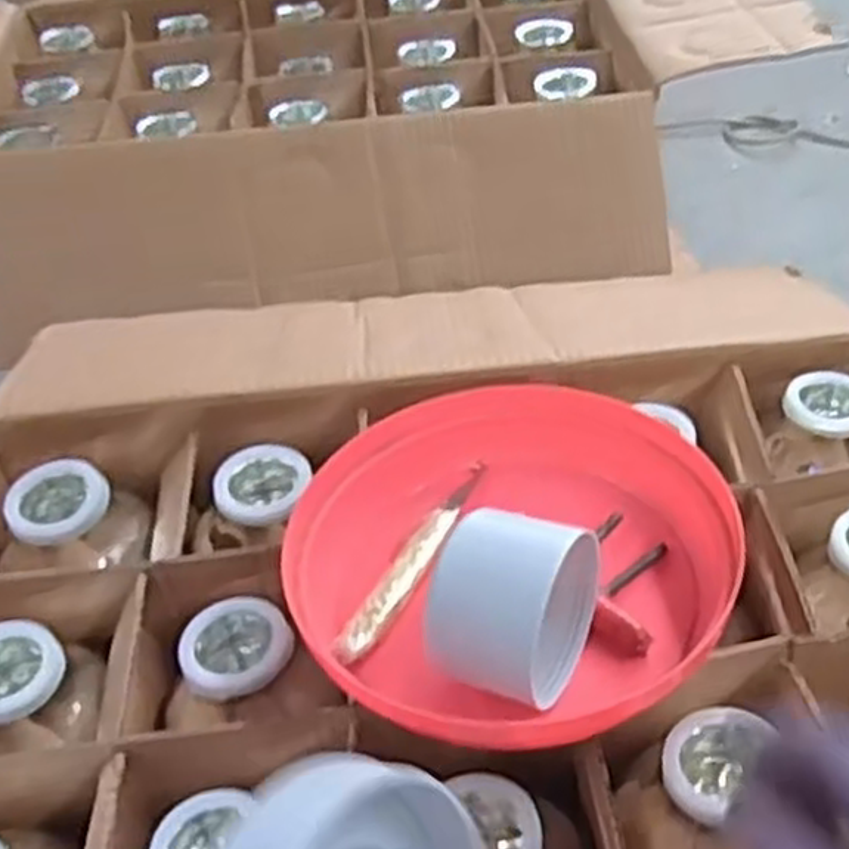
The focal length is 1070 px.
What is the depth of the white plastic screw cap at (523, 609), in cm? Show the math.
Edges: (532, 517), (485, 692)
Real span across the view ≈ 8.8 cm
Apparent span = √((532 - 485)² + (692 - 517)²) = 181 px
Distance from the camera = focal length × real span / apparent span = 1070 × 8.8 / 181 = 52.0 cm
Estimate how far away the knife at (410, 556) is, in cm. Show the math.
Edges: (482, 468), (341, 663)
Real span across the view ≈ 13.3 cm
Apparent span = √((482 - 341)² + (663 - 468)²) = 241 px
Distance from the camera = focal length × real span / apparent span = 1070 × 13.3 / 241 = 59.0 cm
